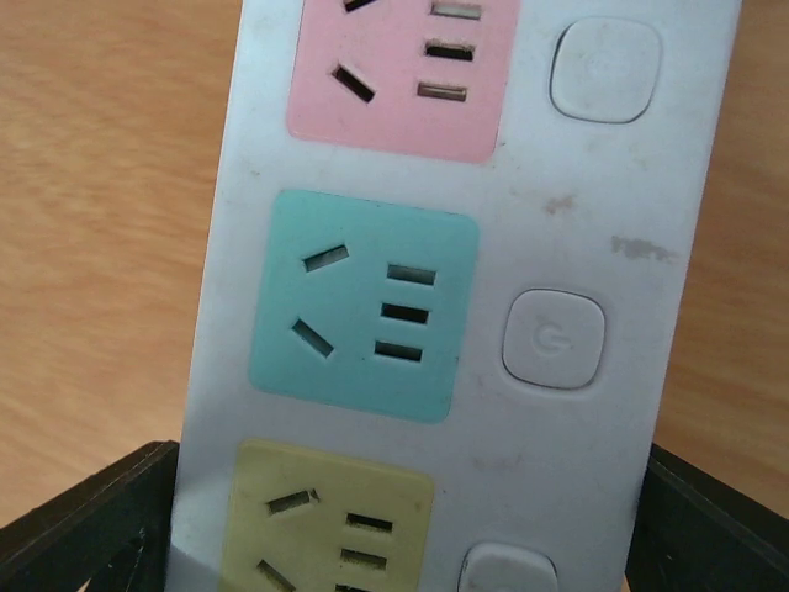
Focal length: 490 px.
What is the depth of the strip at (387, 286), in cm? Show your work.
True size ≈ 7.4 cm
Endpoints: (206, 261), (675, 326)
Apparent size = √((675 − 206)² + (326 − 261)²) = 473 px
Distance = focal length × true size / apparent size = 490 × 7.4 / 473 = 7.7 cm
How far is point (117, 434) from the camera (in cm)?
12.4
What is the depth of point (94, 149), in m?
0.122
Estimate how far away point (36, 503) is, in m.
0.129
